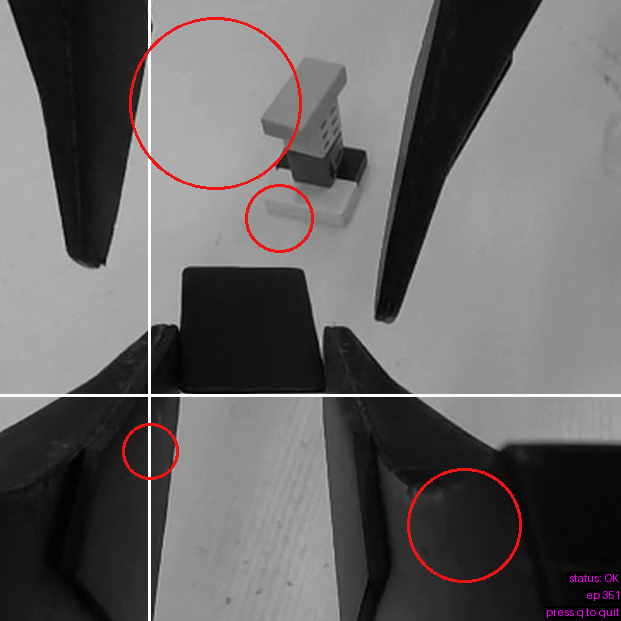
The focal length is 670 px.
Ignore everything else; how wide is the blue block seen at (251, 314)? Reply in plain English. Around 3.0 centimetres, I'd say.
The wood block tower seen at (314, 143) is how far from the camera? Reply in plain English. Depth: 42.7 centimetres.
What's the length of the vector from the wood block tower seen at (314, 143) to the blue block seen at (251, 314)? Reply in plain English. About 28.9 centimetres apart.
